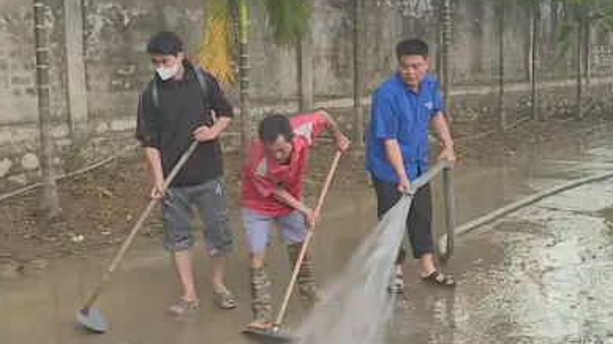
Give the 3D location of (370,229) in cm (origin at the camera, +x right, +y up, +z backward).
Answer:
(64, -57, -770)

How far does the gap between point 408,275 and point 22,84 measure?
4.59m

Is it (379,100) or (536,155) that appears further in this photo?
(536,155)

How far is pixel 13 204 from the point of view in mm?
7786

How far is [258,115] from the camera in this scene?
1087 cm

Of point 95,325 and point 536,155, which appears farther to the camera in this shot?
point 536,155

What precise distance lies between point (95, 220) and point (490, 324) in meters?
4.21

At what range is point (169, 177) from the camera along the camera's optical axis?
502 cm

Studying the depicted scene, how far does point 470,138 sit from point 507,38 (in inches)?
206

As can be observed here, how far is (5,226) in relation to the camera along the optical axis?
7264mm

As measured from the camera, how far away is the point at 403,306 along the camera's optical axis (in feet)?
17.5

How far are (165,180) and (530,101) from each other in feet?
48.5

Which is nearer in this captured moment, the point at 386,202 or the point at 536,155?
the point at 386,202

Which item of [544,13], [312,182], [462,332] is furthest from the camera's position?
[544,13]

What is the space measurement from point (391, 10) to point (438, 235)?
730cm

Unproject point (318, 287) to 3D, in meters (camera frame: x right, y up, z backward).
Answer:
(0.09, -0.87, -5.83)

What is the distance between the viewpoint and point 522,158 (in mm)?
12519

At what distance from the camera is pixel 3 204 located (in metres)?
7.76

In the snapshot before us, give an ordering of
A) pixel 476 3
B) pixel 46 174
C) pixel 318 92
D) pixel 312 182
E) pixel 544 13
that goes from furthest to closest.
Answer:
pixel 544 13 > pixel 476 3 > pixel 318 92 > pixel 312 182 > pixel 46 174

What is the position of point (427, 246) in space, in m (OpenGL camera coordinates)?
(0.91, -0.56, -5.79)

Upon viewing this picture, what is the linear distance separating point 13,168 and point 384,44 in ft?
24.4

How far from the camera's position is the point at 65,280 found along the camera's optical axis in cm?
616

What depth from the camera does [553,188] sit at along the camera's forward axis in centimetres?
895
